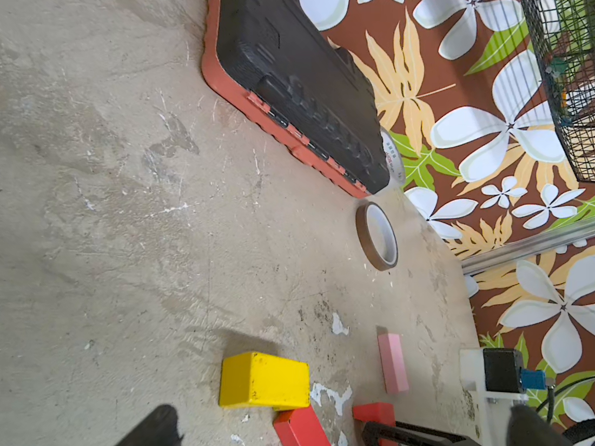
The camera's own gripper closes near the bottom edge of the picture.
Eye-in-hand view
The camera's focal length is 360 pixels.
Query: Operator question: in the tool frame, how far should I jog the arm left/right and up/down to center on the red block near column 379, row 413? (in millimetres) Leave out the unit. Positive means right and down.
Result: (37, 214)
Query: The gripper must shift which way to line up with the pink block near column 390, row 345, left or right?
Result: right
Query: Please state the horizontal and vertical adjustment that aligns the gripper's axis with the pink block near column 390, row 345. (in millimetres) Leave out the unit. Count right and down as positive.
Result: (59, 225)
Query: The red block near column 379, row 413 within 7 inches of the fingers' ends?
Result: no
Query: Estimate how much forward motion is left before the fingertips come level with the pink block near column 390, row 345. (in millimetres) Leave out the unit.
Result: 258
